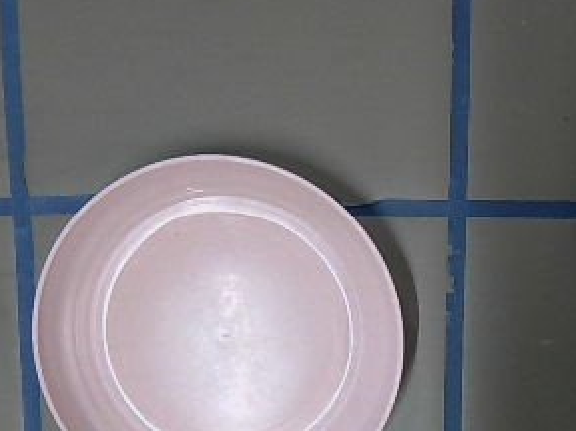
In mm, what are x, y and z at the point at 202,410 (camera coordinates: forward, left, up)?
(529, 49, -110)

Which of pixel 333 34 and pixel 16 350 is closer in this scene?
pixel 333 34

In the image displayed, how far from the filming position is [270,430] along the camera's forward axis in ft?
1.72

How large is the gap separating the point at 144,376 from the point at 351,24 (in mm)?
225

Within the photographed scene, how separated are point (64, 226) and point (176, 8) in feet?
0.44

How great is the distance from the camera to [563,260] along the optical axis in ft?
1.63

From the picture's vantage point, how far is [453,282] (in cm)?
50.7

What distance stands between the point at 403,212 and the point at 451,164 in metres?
0.04

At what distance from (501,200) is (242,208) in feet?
0.47

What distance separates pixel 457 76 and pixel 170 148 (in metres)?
0.16

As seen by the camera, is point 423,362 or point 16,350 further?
point 16,350

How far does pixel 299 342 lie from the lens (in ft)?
1.70

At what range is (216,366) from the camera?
0.53 m

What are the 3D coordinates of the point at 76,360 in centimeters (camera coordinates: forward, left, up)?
(52.7, 11.6, -8.1)

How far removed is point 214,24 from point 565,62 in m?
0.19

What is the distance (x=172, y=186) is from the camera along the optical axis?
512 millimetres

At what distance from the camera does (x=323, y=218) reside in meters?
0.50

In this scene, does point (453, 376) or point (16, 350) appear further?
point (16, 350)

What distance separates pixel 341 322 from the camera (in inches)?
20.21

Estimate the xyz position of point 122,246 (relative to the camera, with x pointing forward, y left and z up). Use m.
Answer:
(0.524, 0.089, -0.018)

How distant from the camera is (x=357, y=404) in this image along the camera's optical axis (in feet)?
1.67
